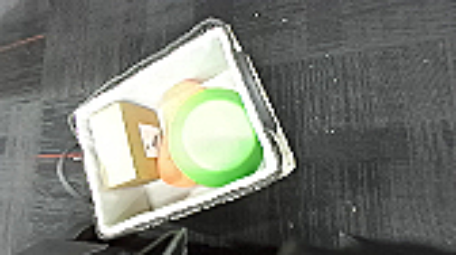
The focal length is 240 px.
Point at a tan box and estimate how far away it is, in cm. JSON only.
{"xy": [123, 123], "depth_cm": 49.0}
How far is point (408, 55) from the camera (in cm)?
43.7
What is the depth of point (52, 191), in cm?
76.5
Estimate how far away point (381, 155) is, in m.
0.44
